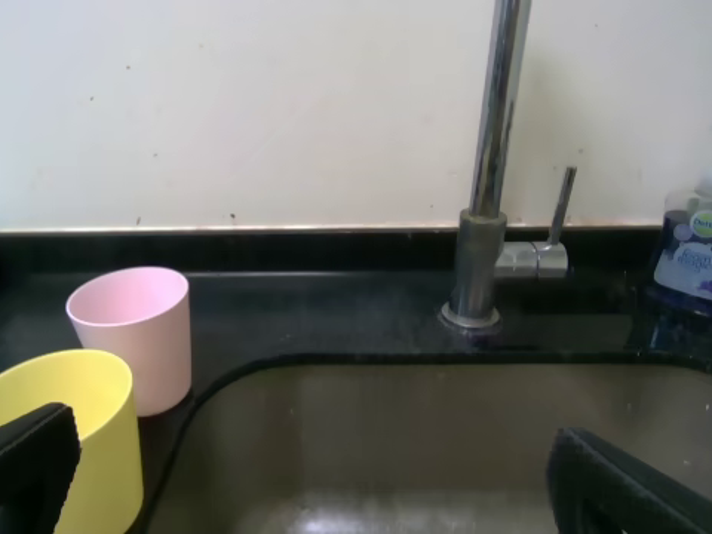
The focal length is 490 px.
1. which of the tap at 490,163 and the yellow cup at 107,469 does the camera see from farther away
The tap.
2. Compute the depth of the pink cup at 131,337 in camera coordinates.
About 11.2 inches.
3. 40 inches — is the surface at 401,180 closer than that to the camera?
Yes.
4. the depth at the steel sink at 435,444?
About 14.1 inches.
5. dist the steel sink at 435,444 to the blue soap bottle at 709,236?
About 13.1 inches.
6. I want to know how far the blue soap bottle at 709,236 is from the camera.
About 18.8 inches.
7. What is the direct line distance between the pink cup at 131,337 and the tap at 490,163?
About 11.7 inches.
